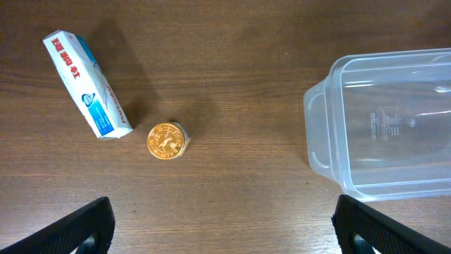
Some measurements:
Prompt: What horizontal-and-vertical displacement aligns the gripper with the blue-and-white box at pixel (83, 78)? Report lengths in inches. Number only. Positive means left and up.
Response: 6.0, 0.5

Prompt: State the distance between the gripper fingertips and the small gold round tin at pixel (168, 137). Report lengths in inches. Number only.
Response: 6.1

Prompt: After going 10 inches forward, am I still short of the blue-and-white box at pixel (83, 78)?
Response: No.

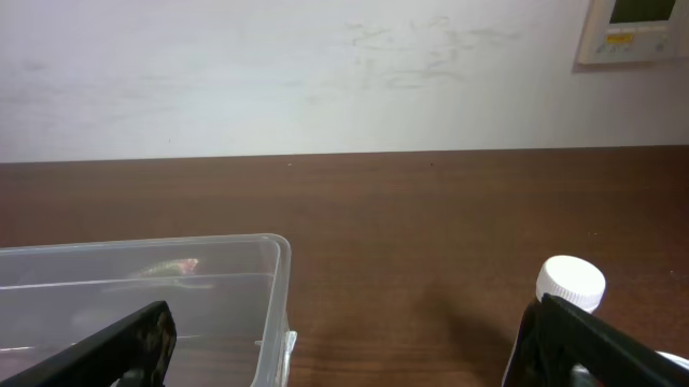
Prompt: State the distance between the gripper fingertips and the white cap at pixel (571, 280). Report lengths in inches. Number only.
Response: 5.9

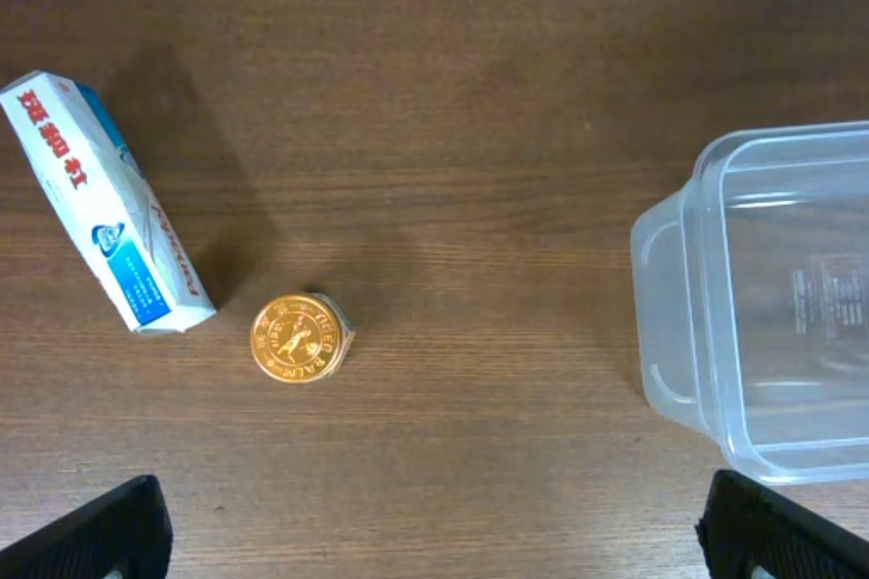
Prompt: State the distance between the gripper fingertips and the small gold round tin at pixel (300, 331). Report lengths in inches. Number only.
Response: 6.1

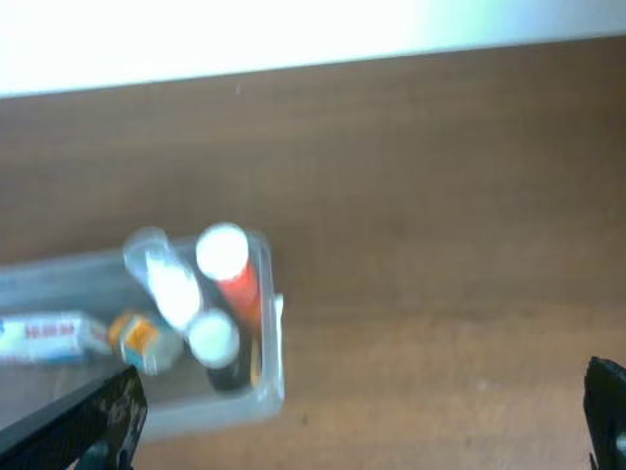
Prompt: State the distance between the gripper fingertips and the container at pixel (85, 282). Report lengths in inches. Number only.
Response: 13.1

